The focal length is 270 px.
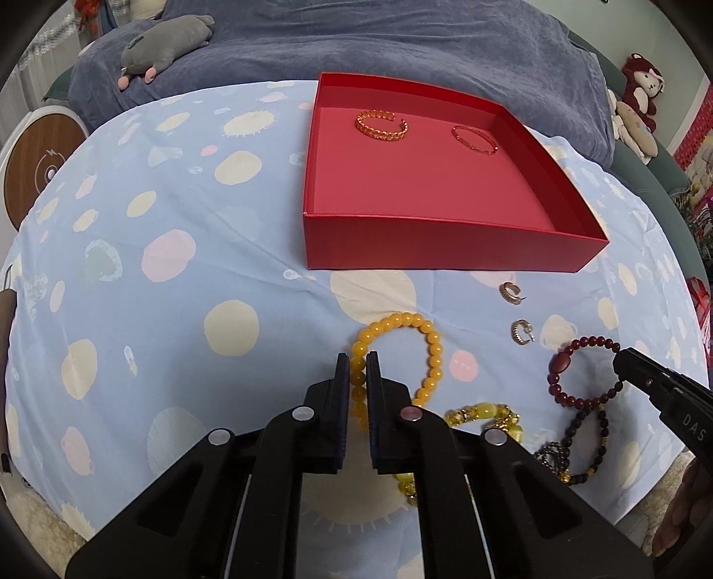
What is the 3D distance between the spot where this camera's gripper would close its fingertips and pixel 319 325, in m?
0.033

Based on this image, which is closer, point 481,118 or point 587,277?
point 587,277

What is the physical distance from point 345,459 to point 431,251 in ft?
0.414

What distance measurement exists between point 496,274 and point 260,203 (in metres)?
0.185

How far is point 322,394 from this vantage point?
0.290 feet

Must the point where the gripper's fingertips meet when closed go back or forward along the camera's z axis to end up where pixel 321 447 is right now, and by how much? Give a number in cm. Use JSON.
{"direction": "back", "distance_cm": 6.6}

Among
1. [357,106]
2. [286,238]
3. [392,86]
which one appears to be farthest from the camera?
[357,106]

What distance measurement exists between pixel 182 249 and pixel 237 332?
0.081 metres

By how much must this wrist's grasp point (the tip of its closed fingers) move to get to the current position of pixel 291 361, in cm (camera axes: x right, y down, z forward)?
(-3.5, 0.4, 1.0)

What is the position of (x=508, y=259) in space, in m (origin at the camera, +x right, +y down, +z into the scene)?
(0.107, -0.021, 0.172)

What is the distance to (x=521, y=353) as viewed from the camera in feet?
0.510

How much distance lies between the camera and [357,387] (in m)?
0.131

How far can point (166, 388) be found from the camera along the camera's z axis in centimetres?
12.2

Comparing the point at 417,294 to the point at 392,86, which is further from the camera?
the point at 392,86

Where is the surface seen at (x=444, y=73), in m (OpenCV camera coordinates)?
(0.268, -0.667, 0.617)

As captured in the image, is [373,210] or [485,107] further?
[485,107]

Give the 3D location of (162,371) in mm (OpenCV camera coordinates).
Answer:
(-114, 48, 126)

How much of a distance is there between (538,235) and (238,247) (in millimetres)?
198

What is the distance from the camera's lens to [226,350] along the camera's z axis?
0.455 feet

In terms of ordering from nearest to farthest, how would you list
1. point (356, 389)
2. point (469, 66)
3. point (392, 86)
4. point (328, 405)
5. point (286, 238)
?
point (328, 405) < point (356, 389) < point (286, 238) < point (392, 86) < point (469, 66)

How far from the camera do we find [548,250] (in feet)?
0.534

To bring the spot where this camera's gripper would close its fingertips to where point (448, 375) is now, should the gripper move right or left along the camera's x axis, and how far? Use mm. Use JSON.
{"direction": "right", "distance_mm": 53}

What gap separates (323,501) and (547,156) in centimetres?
34.8

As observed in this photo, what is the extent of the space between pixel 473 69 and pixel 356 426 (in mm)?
1098

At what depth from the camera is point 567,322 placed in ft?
0.560

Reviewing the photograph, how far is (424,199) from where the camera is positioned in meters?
0.211

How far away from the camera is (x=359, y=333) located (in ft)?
0.488
